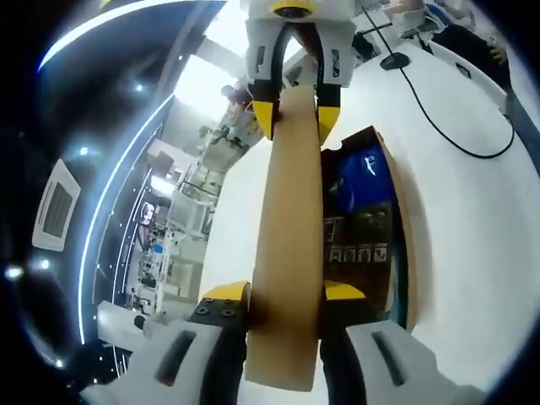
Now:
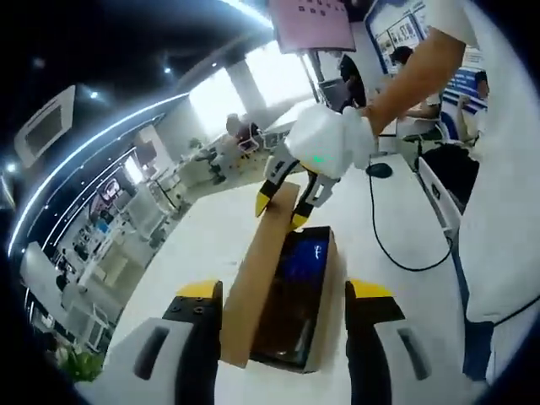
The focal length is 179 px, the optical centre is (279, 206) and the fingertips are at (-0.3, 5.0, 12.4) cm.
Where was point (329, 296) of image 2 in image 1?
[408, 219]
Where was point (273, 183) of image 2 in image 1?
[265, 79]
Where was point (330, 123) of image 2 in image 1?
out of view
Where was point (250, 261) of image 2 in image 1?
[276, 199]
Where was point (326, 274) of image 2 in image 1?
[396, 188]
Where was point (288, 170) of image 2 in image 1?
[275, 52]
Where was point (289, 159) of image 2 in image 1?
[268, 35]
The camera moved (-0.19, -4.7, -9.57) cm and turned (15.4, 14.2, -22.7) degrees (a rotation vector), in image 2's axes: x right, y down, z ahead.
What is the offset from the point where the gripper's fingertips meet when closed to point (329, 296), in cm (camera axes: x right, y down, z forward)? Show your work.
Same point in image 1: (408, 219)
Lens distortion: too large to triangulate
Estimated depth ≈ 31.1 cm
Right of the camera ≈ 9.7 cm
Down from the camera ≈ 17.6 cm
From the fingertips = (right, down, depth) - fingertips = (9.7, 17.6, 31.1) - (-0.3, 5.0, 12.4) = (10.0, 12.6, 18.7) cm
Would closing now pinch that exact spot? no
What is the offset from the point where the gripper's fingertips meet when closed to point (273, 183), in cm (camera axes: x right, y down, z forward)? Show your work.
Same point in image 1: (265, 79)
Lens distortion: too large to triangulate
Estimated depth ≈ 24.9 cm
Right of the camera = (x - centre x) · depth / focal length = (273 - 279) · 24.9 / 179 = -0.8 cm
Down from the camera = (y - centre y) · depth / focal length = (183 - 206) · 24.9 / 179 = -3.2 cm
From the fingertips = (right, down, depth) - fingertips = (-0.8, -3.2, 24.9) - (-0.3, 5.0, 12.4) = (-0.5, -8.2, 12.5) cm
Would closing now pinch that exact spot? no
